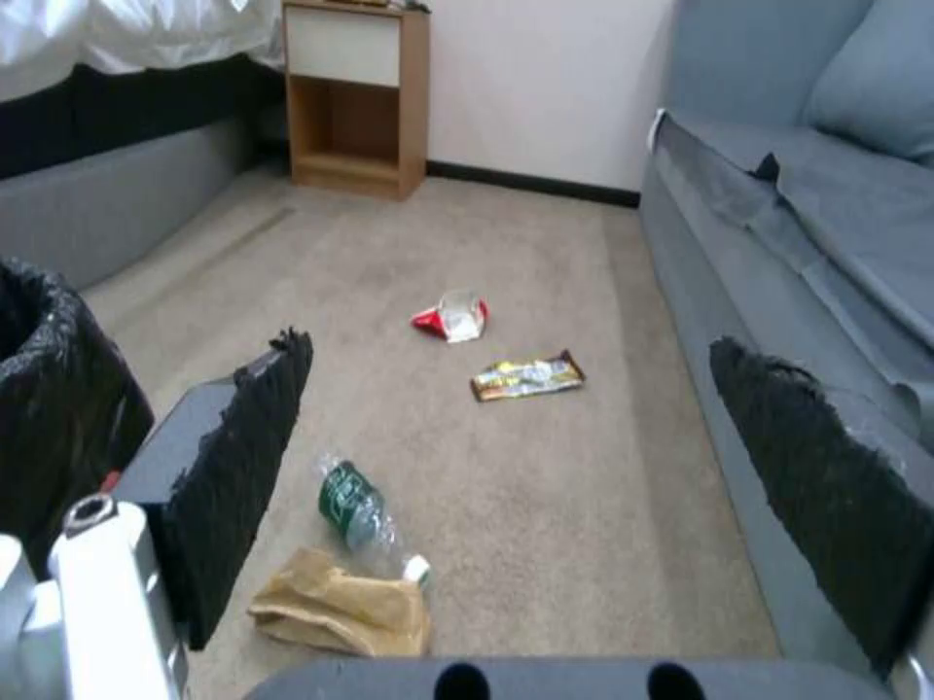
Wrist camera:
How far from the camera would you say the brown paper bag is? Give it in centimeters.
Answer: 48.0
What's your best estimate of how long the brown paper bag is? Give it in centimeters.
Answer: 17.3
